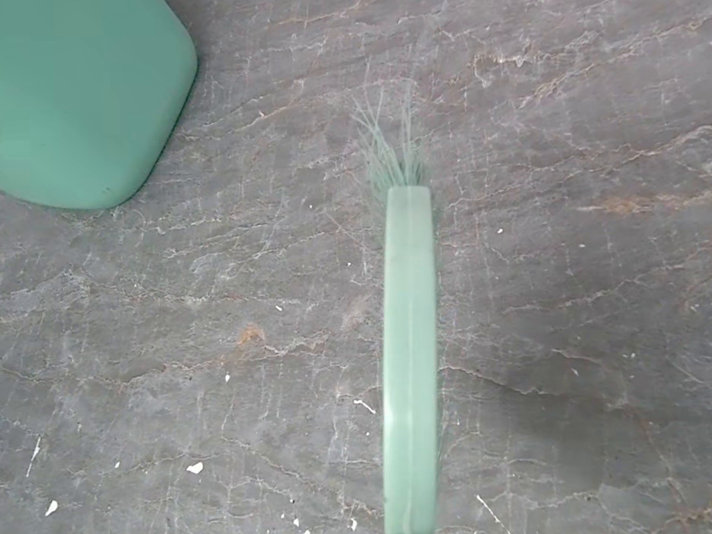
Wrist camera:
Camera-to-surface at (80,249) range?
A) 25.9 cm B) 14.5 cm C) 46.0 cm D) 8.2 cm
C
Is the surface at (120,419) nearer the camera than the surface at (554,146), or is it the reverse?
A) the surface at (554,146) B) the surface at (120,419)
A
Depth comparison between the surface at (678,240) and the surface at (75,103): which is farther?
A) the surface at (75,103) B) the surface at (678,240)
A
